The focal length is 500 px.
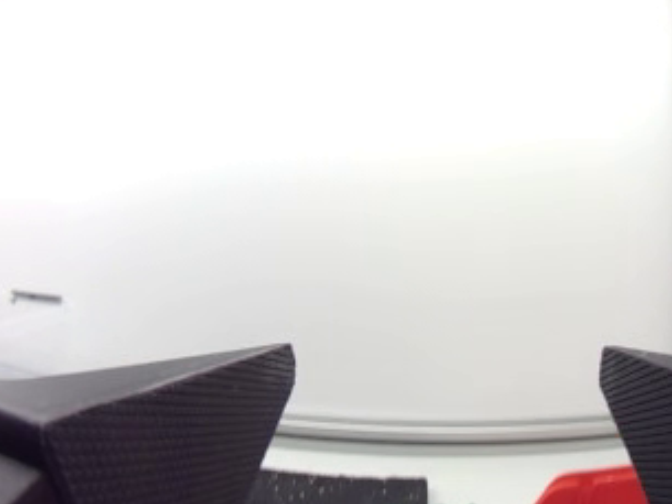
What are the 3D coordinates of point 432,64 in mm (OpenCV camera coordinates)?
(117, -239, 600)

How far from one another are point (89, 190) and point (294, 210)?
342 mm

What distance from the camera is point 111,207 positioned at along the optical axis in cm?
70.4

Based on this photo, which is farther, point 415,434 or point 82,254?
point 82,254

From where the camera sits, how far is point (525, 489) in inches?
19.40

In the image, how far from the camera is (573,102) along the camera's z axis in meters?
0.57

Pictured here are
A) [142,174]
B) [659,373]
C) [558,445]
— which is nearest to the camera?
[659,373]

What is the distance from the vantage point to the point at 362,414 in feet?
2.16

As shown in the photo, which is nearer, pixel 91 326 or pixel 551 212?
pixel 551 212

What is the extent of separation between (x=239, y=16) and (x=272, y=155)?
0.684 feet

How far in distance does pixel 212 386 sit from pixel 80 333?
78.1 cm

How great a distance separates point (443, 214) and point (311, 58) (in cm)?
27.0

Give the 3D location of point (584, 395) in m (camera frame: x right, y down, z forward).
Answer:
(0.328, 0.201, 0.599)

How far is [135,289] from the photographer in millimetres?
707

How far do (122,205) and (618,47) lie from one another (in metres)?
0.73

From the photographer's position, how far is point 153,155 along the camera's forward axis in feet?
2.24

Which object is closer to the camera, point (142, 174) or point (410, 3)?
point (410, 3)

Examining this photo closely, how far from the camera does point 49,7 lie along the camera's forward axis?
0.71 meters

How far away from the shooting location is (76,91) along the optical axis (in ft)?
2.31

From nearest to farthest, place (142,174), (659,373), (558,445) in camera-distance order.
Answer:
(659,373) → (558,445) → (142,174)

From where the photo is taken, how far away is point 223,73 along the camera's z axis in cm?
65.3

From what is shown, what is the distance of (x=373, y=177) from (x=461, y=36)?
0.22 m

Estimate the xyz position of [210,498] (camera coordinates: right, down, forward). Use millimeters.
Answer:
(-23, 41, 76)
